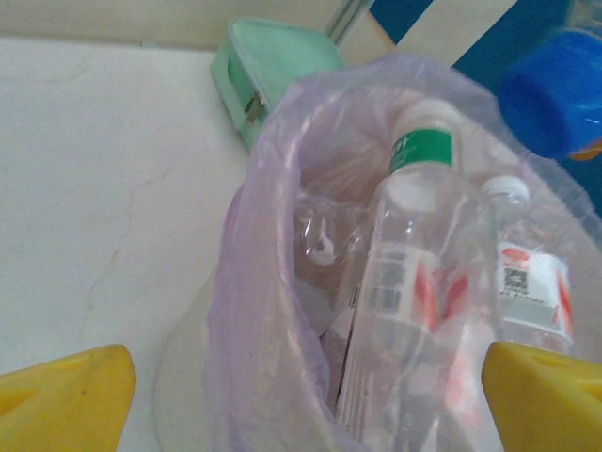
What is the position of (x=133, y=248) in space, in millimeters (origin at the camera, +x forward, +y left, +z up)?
(398, 182, -24)

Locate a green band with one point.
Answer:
(423, 146)

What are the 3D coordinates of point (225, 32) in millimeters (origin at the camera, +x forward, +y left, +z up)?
(650, 135, 341)

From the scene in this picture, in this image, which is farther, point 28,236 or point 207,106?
point 207,106

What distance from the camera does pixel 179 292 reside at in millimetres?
400

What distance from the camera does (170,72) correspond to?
554mm

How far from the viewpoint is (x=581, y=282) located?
0.262m

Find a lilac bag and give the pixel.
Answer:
(252, 282)

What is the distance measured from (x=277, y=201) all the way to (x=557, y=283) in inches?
6.47

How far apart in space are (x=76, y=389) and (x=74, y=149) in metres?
0.423

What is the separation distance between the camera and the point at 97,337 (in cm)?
34.0

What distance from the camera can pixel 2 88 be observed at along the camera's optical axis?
41.1 centimetres

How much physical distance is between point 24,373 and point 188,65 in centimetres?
59.2

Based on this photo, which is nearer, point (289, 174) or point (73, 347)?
point (289, 174)

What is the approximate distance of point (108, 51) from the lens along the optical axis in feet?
1.685

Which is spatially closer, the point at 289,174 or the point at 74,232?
the point at 289,174

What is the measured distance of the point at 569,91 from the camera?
93 mm

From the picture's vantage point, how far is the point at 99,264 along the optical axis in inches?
14.65

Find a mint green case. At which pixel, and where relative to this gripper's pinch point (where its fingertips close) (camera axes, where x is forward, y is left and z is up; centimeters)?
(273, 66), offset (45.1, 4.3, 26.9)
